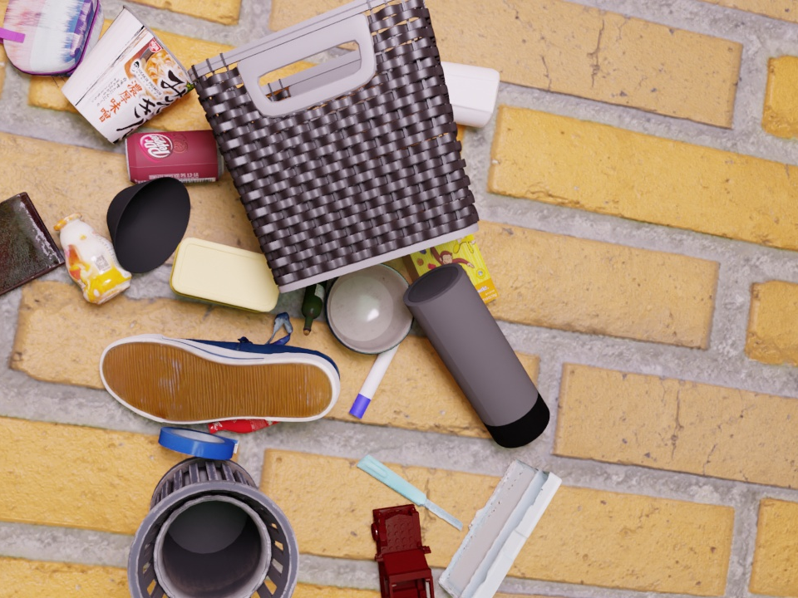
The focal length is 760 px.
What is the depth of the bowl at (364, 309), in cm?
97.4
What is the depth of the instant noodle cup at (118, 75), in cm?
90.5
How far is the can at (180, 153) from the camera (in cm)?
93.4
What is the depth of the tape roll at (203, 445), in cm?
91.6
